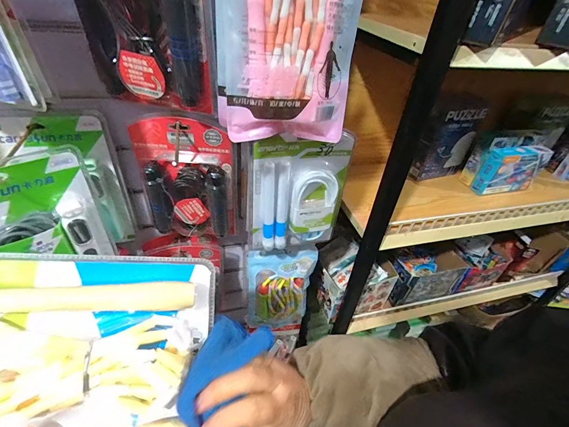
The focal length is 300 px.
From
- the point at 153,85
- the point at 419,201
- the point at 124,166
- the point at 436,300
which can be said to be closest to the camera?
the point at 153,85

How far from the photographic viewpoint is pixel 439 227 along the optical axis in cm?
70.4

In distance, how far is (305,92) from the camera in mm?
345

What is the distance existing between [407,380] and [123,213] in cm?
50.0

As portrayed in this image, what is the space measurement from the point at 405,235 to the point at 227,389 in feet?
1.772

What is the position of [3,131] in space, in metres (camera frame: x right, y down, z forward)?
(-0.384, -0.112, 0.411)

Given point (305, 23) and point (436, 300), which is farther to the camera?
point (436, 300)

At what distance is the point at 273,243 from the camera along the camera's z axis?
55.7 cm

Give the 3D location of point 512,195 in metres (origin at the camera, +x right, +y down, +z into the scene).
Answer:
(0.622, -0.049, 0.822)

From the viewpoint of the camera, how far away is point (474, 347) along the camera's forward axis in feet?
1.051

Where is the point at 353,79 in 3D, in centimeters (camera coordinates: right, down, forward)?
(17.0, -32.7, 73.8)

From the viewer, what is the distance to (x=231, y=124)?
0.354 meters

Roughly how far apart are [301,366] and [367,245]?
21.27 inches

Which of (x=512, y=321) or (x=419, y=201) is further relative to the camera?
(x=419, y=201)

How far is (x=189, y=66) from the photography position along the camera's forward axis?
1.241ft

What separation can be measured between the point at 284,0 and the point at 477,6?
10.99 inches

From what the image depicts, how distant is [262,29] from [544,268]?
1205 millimetres

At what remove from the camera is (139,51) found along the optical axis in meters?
0.365

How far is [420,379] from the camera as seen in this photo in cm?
30.8

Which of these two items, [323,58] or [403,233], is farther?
[403,233]

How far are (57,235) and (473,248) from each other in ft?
3.616

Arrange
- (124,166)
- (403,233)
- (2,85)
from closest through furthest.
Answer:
(2,85)
(124,166)
(403,233)

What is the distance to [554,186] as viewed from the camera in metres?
0.865
